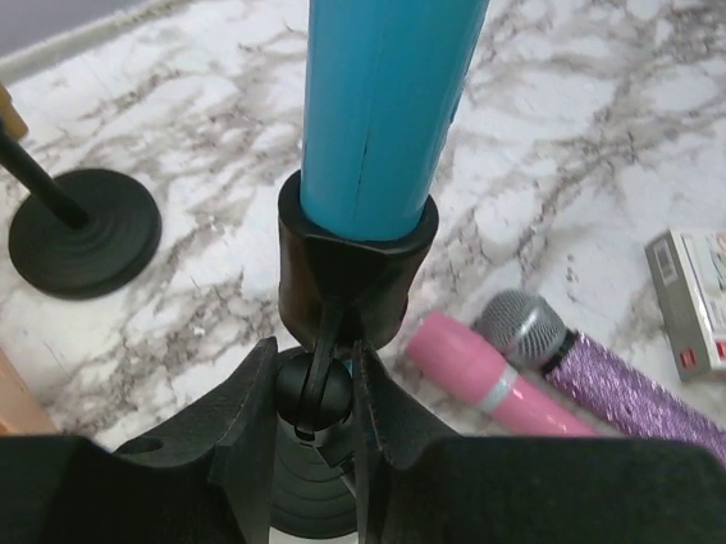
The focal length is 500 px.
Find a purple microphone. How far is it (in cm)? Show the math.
Pixel: (519, 323)
Endpoints: (602, 418), (636, 370)
Size in pixels = √((636 − 602)² + (418 − 370)²) = 59 px
Real size ≈ 3.9 cm
Distance = focal length × real size / size in pixels = 500 × 3.9 / 59 = 33.1 cm
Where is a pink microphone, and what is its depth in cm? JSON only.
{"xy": [447, 351], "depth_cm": 32.6}
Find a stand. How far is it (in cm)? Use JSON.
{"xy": [86, 231], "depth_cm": 37.4}
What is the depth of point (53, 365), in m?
0.353
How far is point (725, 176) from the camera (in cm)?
44.5
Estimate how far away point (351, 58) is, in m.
0.092
